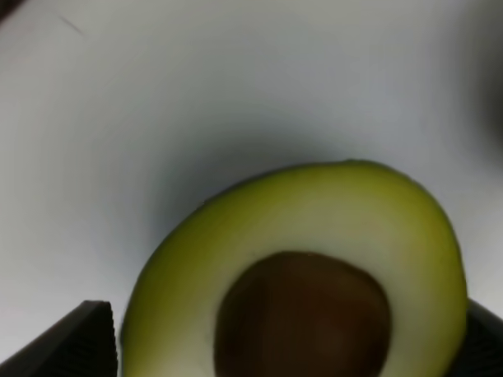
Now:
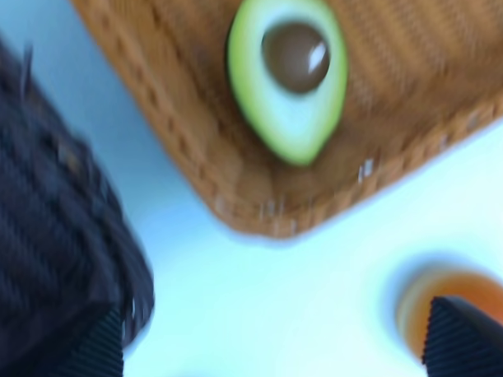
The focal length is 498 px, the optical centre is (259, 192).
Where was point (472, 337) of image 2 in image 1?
on the gripper
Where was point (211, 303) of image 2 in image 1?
out of view
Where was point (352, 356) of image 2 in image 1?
out of view
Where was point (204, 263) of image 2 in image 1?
out of view
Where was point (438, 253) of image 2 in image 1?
out of view
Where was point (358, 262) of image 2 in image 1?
out of view
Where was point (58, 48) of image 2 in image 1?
out of view
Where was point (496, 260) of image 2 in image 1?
out of view
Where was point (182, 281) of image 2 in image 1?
out of view
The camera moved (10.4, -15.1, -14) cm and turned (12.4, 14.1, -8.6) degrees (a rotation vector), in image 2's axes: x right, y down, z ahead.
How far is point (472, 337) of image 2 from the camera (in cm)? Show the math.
Same point in image 1: it moves with the camera, so can't triangulate
Estimated depth ≈ 9.9 cm
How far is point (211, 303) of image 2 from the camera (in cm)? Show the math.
Same point in image 1: out of view, so can't triangulate
Estimated depth ≈ 26.3 cm
